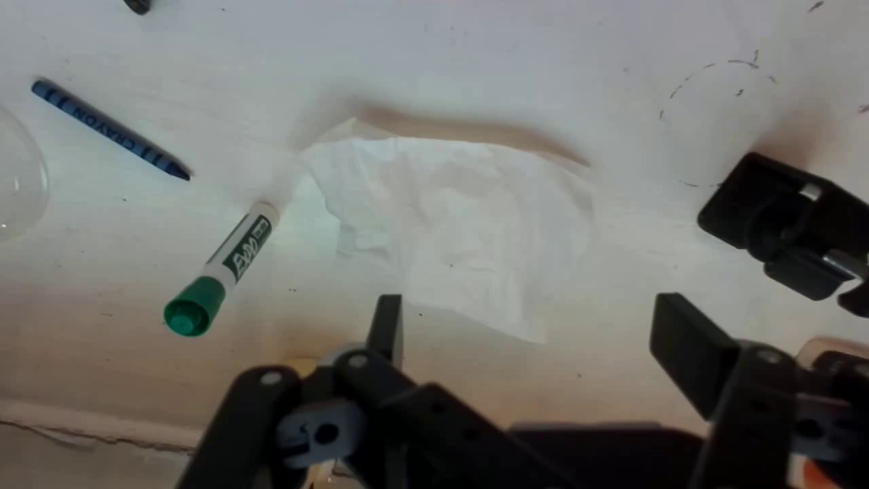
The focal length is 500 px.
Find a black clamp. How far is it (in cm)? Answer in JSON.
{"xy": [781, 217], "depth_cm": 29.4}
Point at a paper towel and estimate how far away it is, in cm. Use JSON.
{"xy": [461, 224], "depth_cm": 32.9}
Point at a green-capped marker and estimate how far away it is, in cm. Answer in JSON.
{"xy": [231, 265], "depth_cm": 24.4}
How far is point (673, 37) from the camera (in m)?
0.29
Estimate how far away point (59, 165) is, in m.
0.29
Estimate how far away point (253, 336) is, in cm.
35.8
